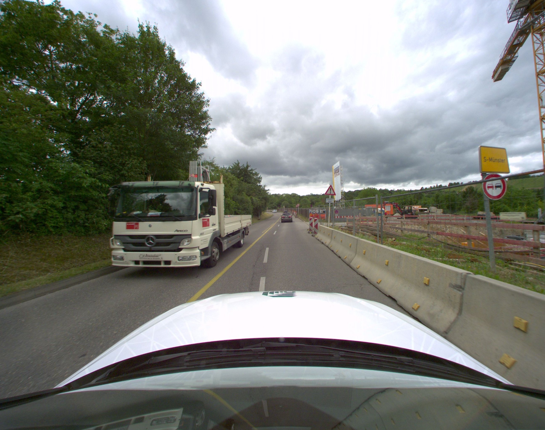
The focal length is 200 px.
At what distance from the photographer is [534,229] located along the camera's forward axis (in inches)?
880

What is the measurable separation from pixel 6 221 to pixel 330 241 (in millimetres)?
10516

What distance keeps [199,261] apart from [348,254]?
4472 mm

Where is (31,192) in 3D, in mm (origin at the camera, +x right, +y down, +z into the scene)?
(-7592, -659, 6318)

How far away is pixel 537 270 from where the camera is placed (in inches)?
195

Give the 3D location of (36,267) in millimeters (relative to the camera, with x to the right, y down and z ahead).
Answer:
(-6186, 1365, 5270)

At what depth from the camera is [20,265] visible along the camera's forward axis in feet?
16.7

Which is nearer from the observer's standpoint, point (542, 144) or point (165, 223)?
point (165, 223)

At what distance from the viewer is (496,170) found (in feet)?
15.4

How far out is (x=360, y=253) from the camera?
5581mm

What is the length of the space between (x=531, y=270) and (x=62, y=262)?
1238cm

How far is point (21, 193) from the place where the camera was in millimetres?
5858

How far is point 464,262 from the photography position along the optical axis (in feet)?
17.1

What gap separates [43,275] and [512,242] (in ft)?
110

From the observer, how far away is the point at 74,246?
6812mm

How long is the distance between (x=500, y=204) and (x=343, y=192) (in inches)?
2585

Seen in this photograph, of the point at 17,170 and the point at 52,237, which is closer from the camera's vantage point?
the point at 17,170

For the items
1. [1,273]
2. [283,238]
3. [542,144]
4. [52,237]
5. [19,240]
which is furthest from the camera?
[542,144]

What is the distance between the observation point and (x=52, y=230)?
21.6ft

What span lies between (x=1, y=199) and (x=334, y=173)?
104 feet

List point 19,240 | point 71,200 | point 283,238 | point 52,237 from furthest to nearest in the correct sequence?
point 283,238 > point 71,200 > point 52,237 > point 19,240

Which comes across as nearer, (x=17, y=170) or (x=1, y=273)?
(x=1, y=273)

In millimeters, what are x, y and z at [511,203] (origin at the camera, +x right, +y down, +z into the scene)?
(77249, -3193, 67127)
